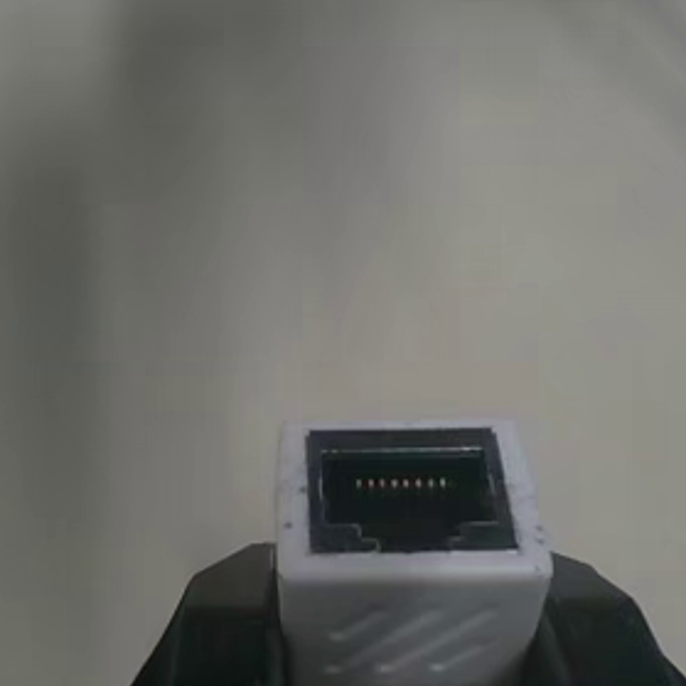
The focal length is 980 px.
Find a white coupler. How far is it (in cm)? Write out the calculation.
Position in the image: (409, 603)
Edges: (282, 615), (542, 610)
Apparent size = sqrt((542 - 282)^2 + (615 - 610)^2) = 260 px
Real size: about 2.0 cm
Depth = focal length * real size / apparent size = 980 * 2.0 / 260 = 7.5 cm
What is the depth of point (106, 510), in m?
0.12
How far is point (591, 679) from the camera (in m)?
0.07
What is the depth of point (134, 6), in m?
0.21
